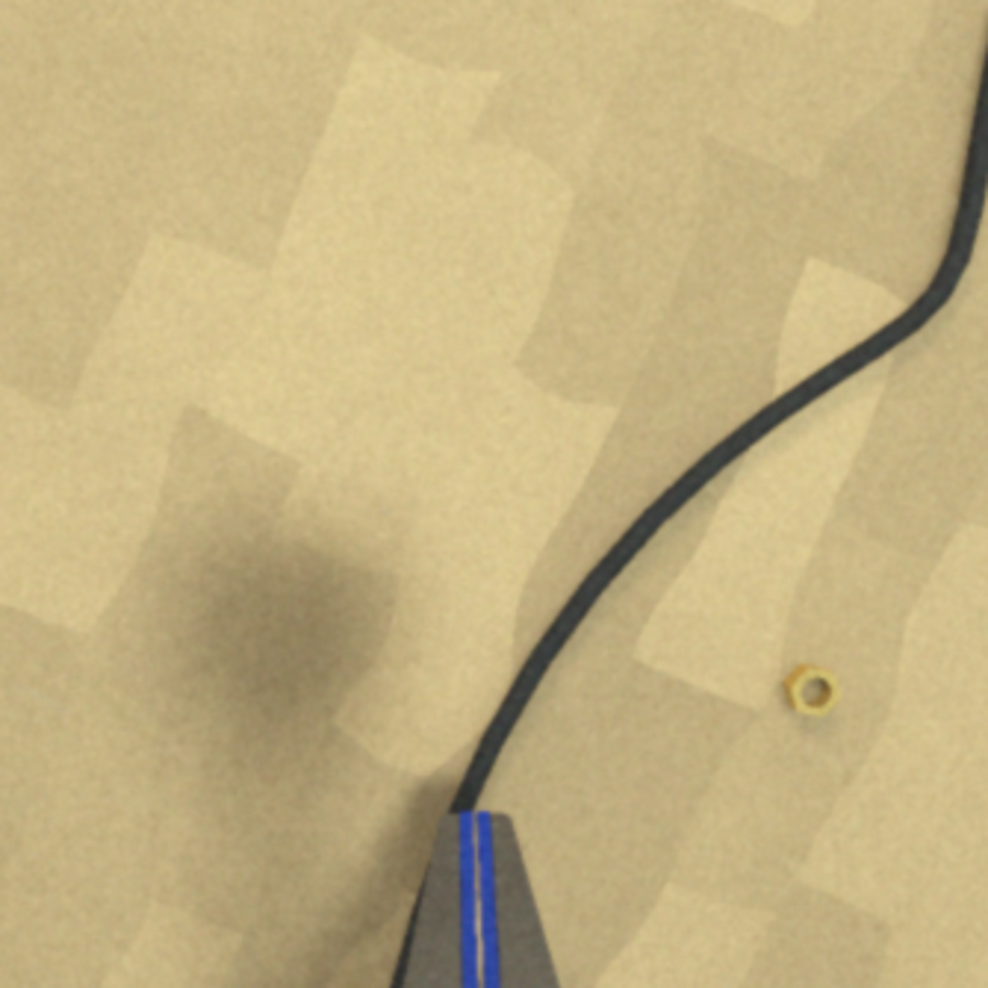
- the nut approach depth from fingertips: 0.04 metres
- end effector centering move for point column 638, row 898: Right by 0.04 metres, then down by 0.04 metres
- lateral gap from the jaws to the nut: Right by 0.08 metres
